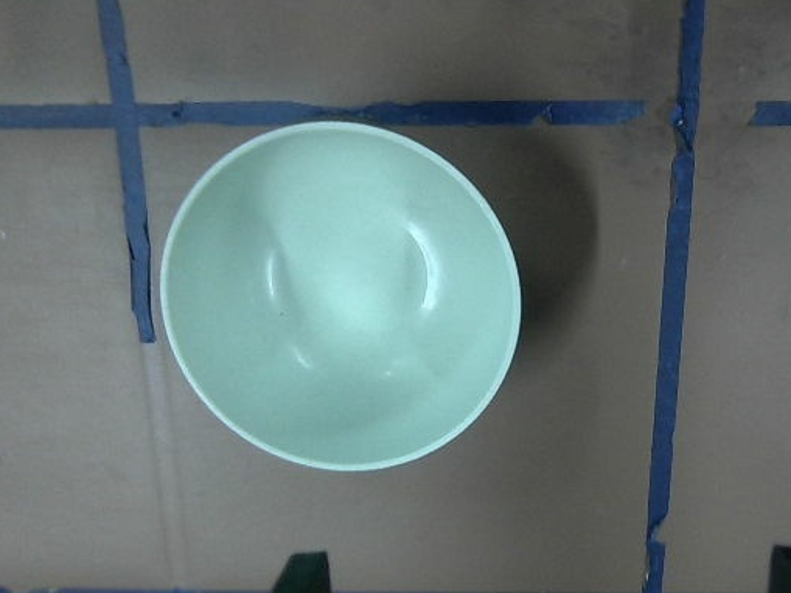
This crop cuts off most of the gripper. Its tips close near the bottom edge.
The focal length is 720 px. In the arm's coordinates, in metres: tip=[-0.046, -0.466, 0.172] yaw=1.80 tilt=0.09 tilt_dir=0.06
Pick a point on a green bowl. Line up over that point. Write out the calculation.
Green bowl: pixel (342, 287)
Where the gripper would land: (525, 358)
Gap right in the image ≈ -0.080 m
Gap up in the image ≈ 0.035 m
Image right, in the arm's axes = (cos(yaw), sin(yaw)) = (cos(1.80), sin(1.80)) = (-0.227, 0.974)
Image up, in the arm's axes = (-sin(yaw), cos(yaw)) = (-0.974, -0.227)
Move = gap right × image right + gap up × image up = -0.080 × (-0.227, 0.974) + 0.035 × (-0.974, -0.227) = (-0.016, -0.086) m
New position = tip + move = (-0.046, -0.466) + (-0.016, -0.086) = (-0.062, -0.552) m
Distance to move = √((-0.016)² + (-0.086)²) = 0.087 m
Lined up before the move (within 0.02 m)? 0.087 ≥ 0.02, so no
